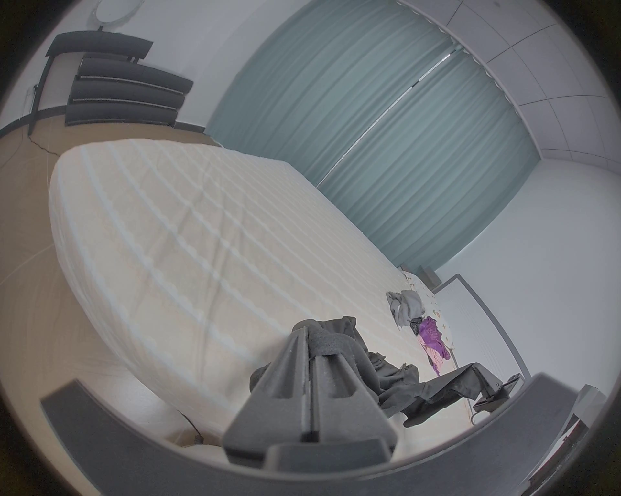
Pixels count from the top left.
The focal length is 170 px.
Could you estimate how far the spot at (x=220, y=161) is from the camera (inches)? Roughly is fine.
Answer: 22 in
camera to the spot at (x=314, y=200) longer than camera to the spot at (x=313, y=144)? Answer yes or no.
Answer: no
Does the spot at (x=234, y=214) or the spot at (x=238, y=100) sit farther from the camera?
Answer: the spot at (x=238, y=100)
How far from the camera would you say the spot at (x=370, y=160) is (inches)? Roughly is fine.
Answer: 57 in
